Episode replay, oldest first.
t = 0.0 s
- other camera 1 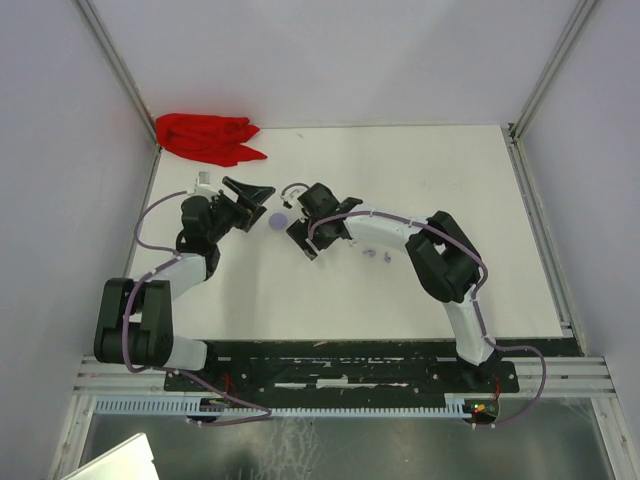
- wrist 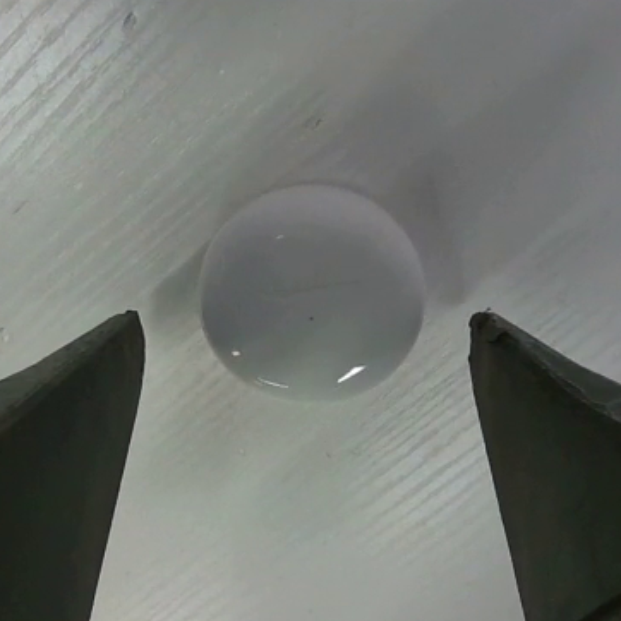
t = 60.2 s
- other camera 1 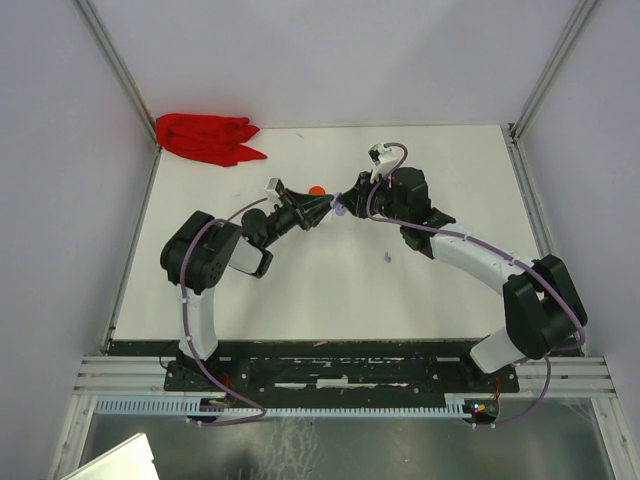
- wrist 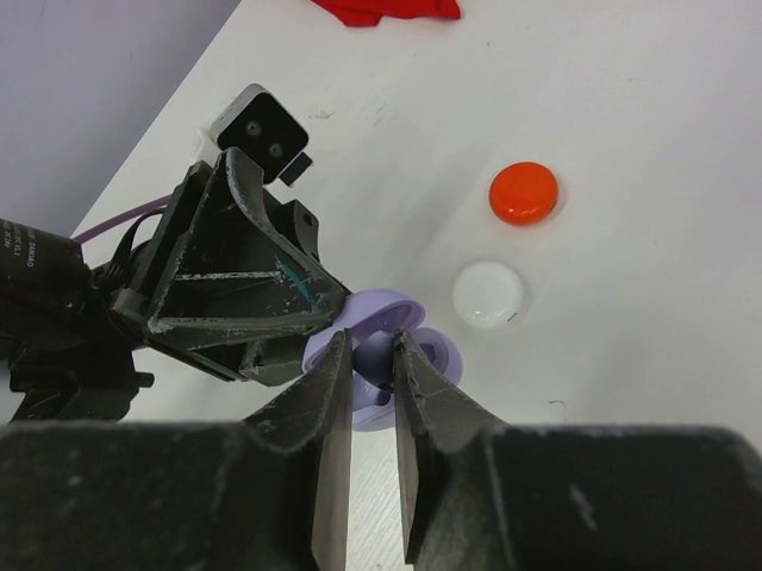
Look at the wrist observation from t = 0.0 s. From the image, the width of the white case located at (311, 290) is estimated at 5 cm.
